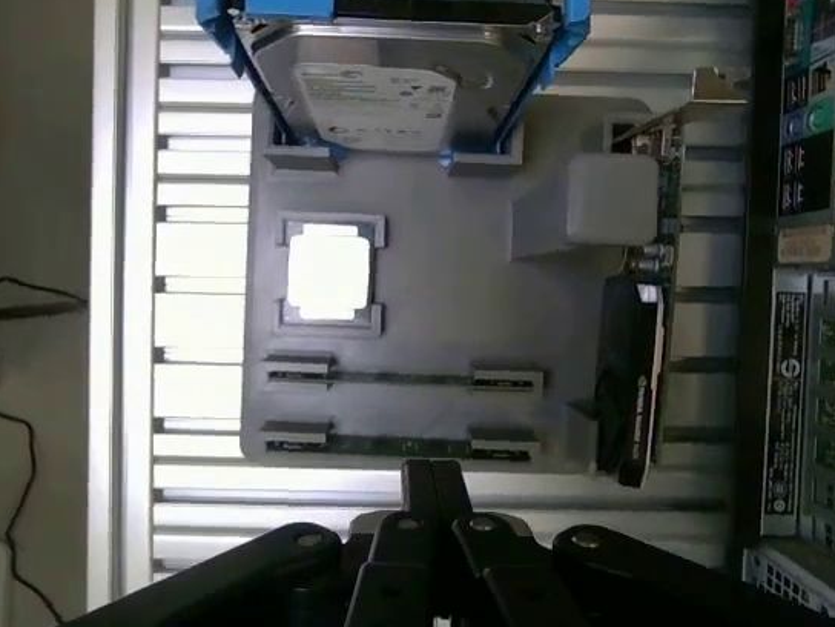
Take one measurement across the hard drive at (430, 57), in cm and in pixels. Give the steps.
Real span ≈ 11.1 cm
Edges: (220, 46), (558, 64)
Span in the image = sqrt((558 - 220)^2 + (64 - 46)^2) = 338 px
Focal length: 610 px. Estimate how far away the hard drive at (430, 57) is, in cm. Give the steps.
Depth = focal length * real span / span in the image = 610 * 11.1 / 338 = 20.0 cm
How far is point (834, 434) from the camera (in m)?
0.298
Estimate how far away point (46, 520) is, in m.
1.236
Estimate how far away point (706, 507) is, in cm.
33.9
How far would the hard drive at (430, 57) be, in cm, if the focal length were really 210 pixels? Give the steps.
Depth = focal length * real span / span in the image = 210 * 11.1 / 338 = 6.9 cm
